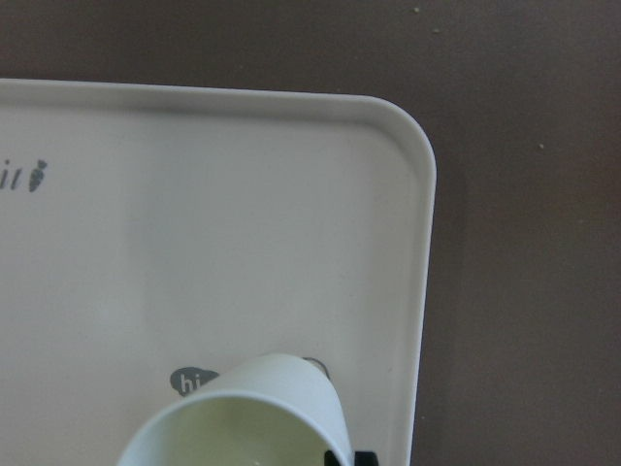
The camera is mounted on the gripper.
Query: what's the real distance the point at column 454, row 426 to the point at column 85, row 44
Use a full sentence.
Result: The point at column 454, row 426 and the point at column 85, row 44 sit about 10.1 inches from each other.
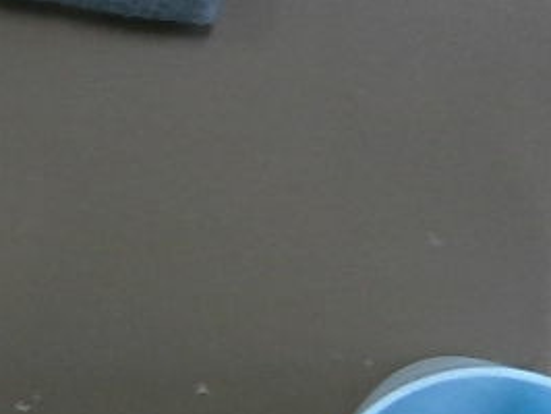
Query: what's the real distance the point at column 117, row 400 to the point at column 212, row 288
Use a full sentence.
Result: The point at column 117, row 400 and the point at column 212, row 288 sit about 1.7 inches from each other.
